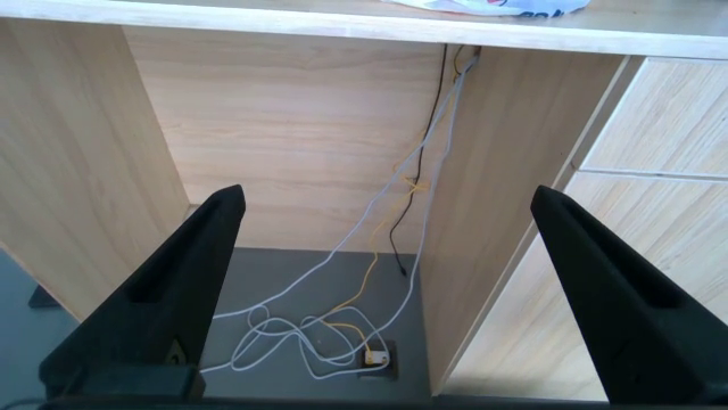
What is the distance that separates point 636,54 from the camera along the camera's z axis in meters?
0.313

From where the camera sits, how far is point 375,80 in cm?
89.7

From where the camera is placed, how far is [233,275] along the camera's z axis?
1.288 m

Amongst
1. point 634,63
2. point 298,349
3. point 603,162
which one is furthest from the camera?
point 298,349

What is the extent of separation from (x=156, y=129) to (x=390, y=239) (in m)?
0.759

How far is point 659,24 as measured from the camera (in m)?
0.316

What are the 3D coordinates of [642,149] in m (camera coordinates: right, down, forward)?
(0.276, -0.062, 0.386)

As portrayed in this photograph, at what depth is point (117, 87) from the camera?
82.0cm

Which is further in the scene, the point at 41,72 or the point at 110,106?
the point at 110,106

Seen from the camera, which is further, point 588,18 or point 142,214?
point 142,214

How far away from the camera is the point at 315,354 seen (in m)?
1.126

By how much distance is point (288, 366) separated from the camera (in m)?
1.109

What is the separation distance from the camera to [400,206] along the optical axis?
1.188m

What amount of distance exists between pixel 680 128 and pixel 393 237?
962mm

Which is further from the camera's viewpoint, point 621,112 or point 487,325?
point 487,325

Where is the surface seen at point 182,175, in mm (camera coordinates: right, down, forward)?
(-535, -104, 1125)

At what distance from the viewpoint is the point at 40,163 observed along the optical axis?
614 millimetres

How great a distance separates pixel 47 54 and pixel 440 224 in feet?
2.890

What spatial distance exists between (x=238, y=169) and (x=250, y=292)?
406 millimetres

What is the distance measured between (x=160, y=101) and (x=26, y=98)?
38.5cm

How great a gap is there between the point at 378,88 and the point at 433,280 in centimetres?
54.3

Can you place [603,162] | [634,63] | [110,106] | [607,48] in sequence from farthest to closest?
1. [110,106]
2. [603,162]
3. [634,63]
4. [607,48]

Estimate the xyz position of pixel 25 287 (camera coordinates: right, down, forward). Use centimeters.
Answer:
(-103.6, 23.1, 117.9)
